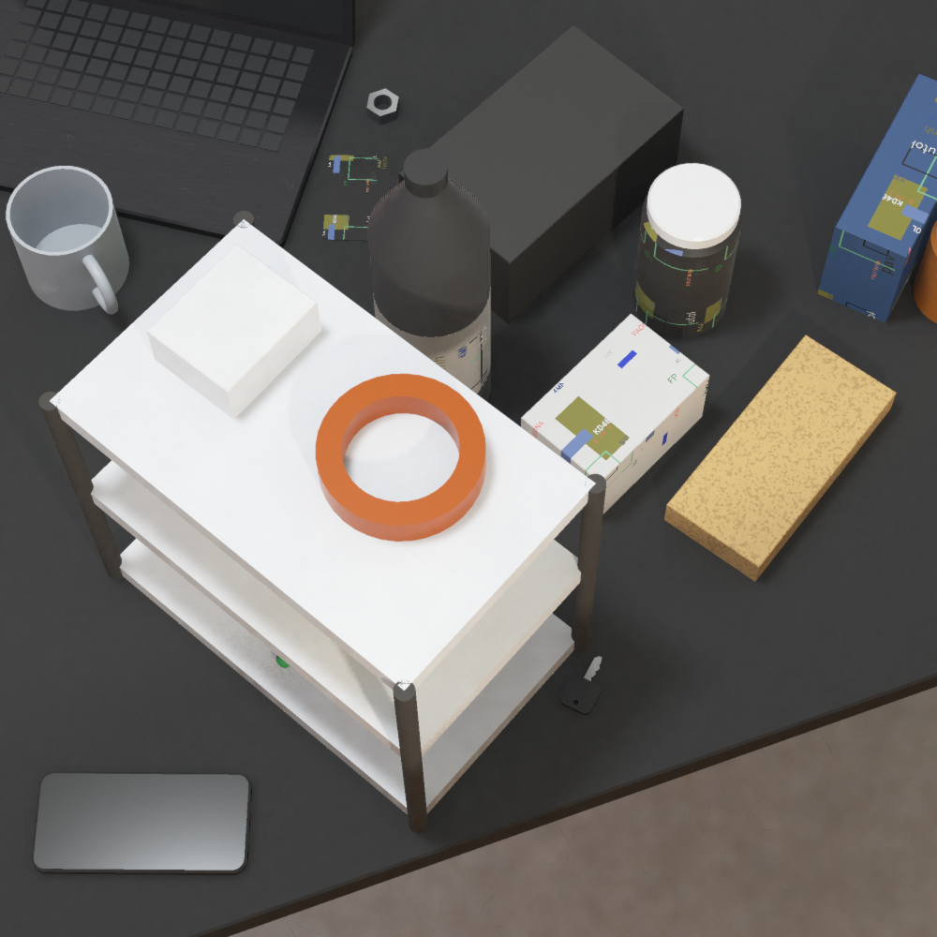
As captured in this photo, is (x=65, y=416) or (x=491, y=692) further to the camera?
(x=491, y=692)

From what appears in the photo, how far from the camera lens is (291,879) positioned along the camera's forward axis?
154.5 cm

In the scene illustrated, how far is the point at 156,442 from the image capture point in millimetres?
1391

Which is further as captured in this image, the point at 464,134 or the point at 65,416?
the point at 464,134

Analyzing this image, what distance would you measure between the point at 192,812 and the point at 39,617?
0.205 metres

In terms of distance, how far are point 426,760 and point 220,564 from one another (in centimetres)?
21.8

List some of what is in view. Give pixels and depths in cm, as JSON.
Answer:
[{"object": "nut", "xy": [382, 113], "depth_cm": 183.0}, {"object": "bottle", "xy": [435, 269], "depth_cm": 149.2}]

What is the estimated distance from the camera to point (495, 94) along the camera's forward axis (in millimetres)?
1738

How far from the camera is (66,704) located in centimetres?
160.7

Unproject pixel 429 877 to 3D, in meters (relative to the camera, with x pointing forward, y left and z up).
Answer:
(2.386, 0.044, -0.460)

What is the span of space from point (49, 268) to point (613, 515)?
49.3 centimetres

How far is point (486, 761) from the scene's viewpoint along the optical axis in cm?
158.3

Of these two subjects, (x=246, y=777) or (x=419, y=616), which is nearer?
(x=419, y=616)

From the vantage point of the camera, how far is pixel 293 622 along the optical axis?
1.475m

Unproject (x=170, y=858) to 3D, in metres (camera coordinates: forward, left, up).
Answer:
(1.544, 0.217, -0.284)

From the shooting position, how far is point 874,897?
93.36 inches

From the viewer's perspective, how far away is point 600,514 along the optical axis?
55.29 inches

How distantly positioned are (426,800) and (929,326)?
0.578m
